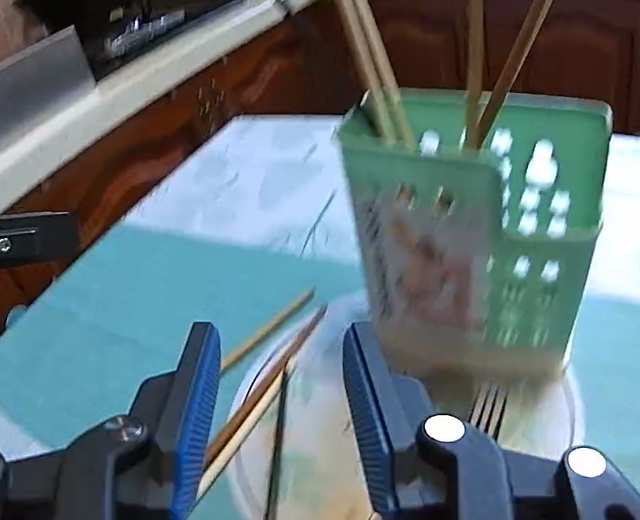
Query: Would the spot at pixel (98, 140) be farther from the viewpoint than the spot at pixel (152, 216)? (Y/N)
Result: Y
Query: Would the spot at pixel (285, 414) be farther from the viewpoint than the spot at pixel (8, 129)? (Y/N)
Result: N
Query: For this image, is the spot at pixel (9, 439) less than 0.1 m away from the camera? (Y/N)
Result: N
